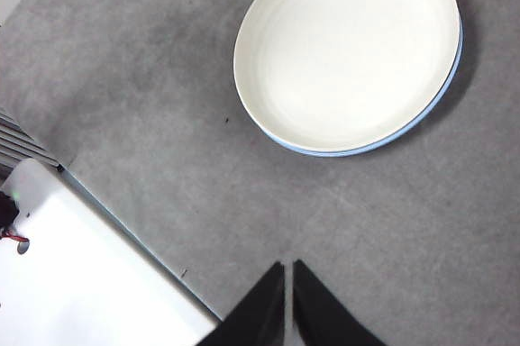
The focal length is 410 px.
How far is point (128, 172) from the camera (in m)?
0.451
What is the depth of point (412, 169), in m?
0.335
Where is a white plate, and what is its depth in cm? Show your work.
Position in the image: (347, 53)
Opposite edges: (233, 59), (459, 59)
Size in pixels = 459 - 233 = 226 px
Physical size ~ 20.5 cm
Distance from the camera = focal length * physical size / size in pixels = 410 * 20.5 / 226 = 37.2 cm
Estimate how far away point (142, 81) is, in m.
0.490
